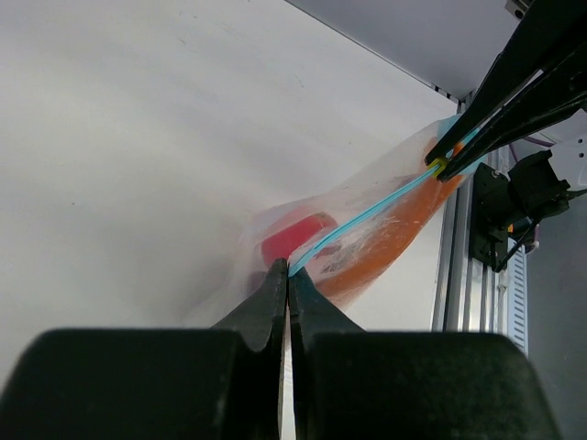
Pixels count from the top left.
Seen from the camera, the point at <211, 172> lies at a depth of 45.7 cm.
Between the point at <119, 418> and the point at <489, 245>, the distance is 63.5 cm.
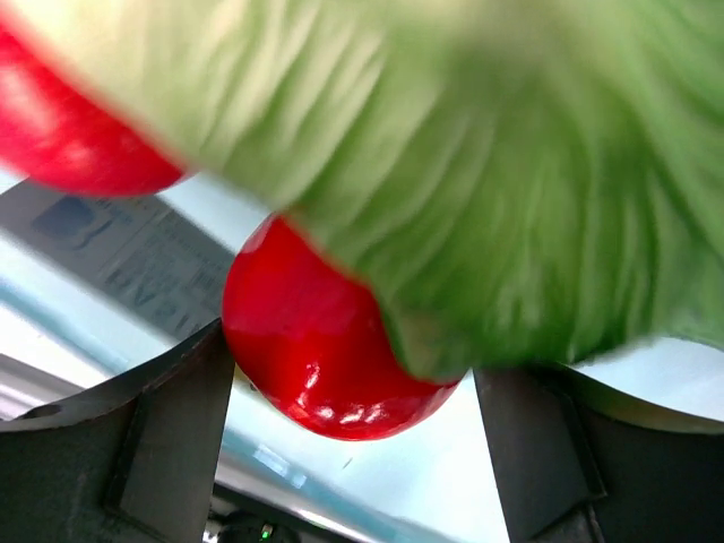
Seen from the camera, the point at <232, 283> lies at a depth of 12.1 cm.
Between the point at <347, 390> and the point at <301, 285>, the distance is 2.9 cm.
